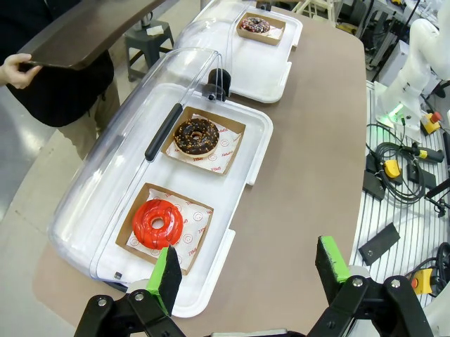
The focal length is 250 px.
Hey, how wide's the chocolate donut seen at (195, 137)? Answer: About 91 mm, judging by the image.
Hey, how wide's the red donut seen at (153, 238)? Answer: About 87 mm, judging by the image.
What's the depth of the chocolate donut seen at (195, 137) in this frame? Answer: The chocolate donut seen at (195, 137) sits about 518 mm away.
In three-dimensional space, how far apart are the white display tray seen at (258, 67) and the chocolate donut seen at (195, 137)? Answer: I get 330 mm.
